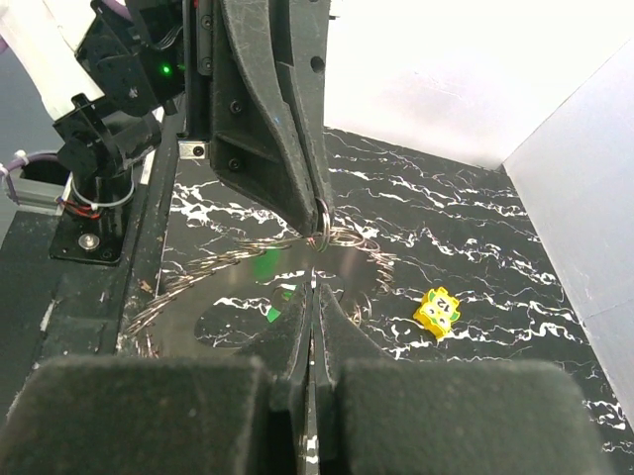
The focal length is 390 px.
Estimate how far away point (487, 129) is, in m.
0.83
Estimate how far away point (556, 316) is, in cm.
67.2
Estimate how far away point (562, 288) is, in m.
0.72
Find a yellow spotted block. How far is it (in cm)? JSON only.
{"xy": [437, 312], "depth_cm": 54.7}
